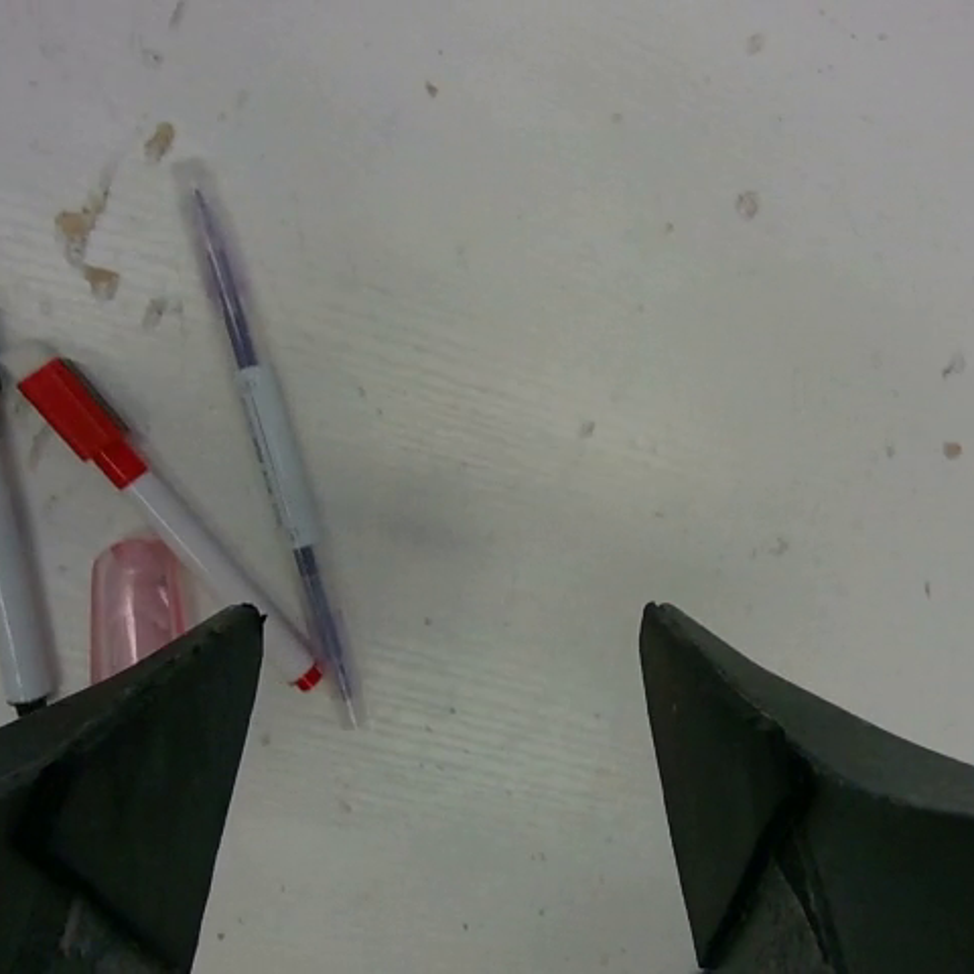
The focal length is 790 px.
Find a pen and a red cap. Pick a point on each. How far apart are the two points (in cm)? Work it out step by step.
Pen: at (256, 380), depth ≈ 20.5 cm
Red cap: at (57, 390), depth ≈ 18.5 cm
Offset in the image plane ≈ 4.1 cm
Depth offset = 20.5 − 18.5 = 2.0 cm
Distance = √(offset in the image plane² + depth offset²) = √(4.1² + 2.0²) = 4.6 cm
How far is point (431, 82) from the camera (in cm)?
21.1
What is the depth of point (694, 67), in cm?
22.7
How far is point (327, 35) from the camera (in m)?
0.203
